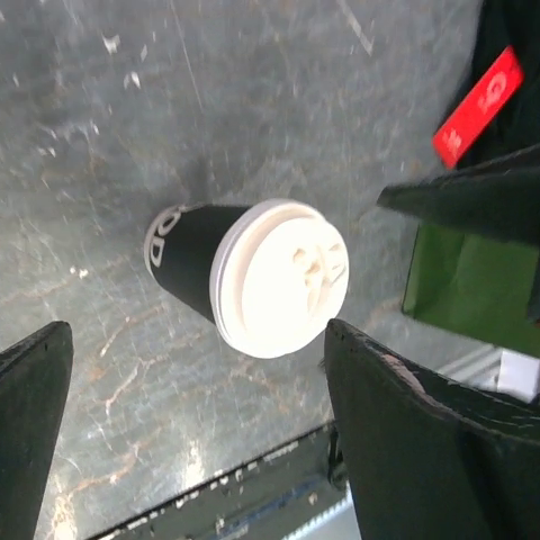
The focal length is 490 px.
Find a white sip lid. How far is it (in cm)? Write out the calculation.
Location: (279, 269)
Endpoints: (222, 333), (330, 225)
Apparent size = √((330 − 222)² + (333 − 225)²) = 153 px
Actual size ≈ 8.5 cm
Depth = focal length × actual size / apparent size = 490 × 8.5 / 153 = 27.2 cm
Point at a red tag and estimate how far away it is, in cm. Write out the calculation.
Location: (477, 109)
Endpoints: (440, 156), (517, 60)
Apparent size = √((517 − 440)² + (156 − 60)²) = 123 px
Actual size ≈ 12.8 cm
Depth = focal length × actual size / apparent size = 490 × 12.8 / 123 = 51.0 cm
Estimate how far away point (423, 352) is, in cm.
61.4
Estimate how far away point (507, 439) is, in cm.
6.4
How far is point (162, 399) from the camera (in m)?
0.382
